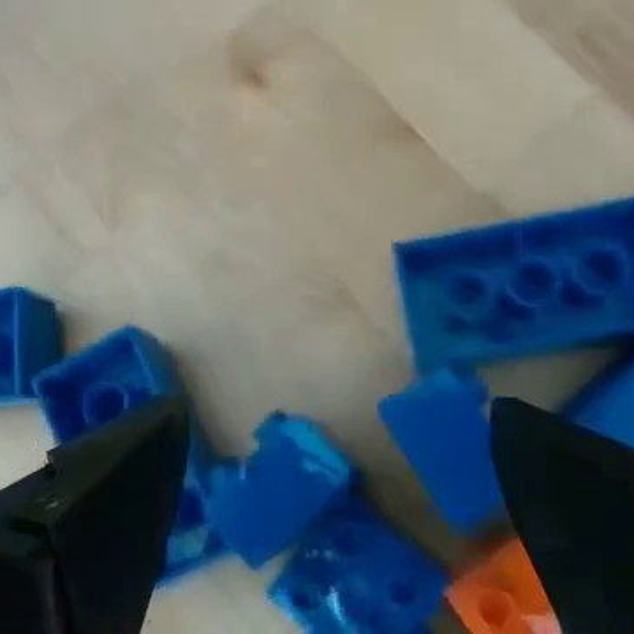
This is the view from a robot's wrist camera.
[request] Suppose someone pokes the long blue block near 435,420 so it slides left in the picture; does it go away from the centre or toward the centre of the frame?
[reply] toward the centre
[request] Viewing this image upside down (turned, not mirrored), which side of the small square blue block near 275,492 is the long blue block near 435,420 on, left or right?
[reply] left
